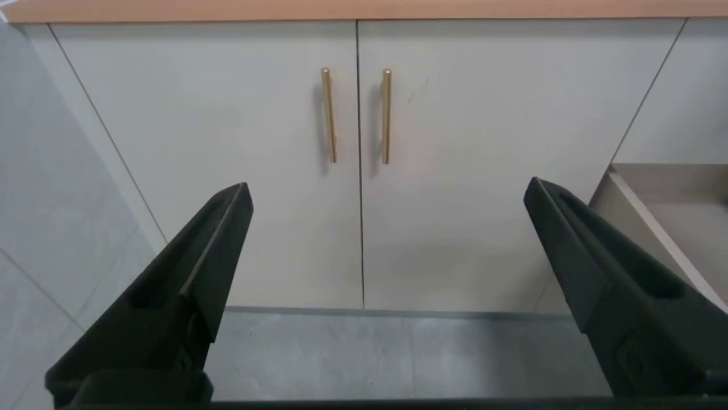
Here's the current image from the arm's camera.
The distance from the camera to the cabinet doors at (x=364, y=171) comes out to 55.8 centimeters.
Pixel (x=83, y=95) lies at roughly 47.9 centimeters from the camera.
The cabinet doors at (x=364, y=171) and pixel (x=594, y=50) sit about 33.0 centimeters from each other.
The distance from the camera to pixel (x=404, y=104) comes out to 48.3 centimeters.
Relative to the camera, pixel (x=263, y=26) sits at a depth of 41.6 centimeters.
The range from the camera to pixel (x=594, y=50) is 43.4 centimeters.
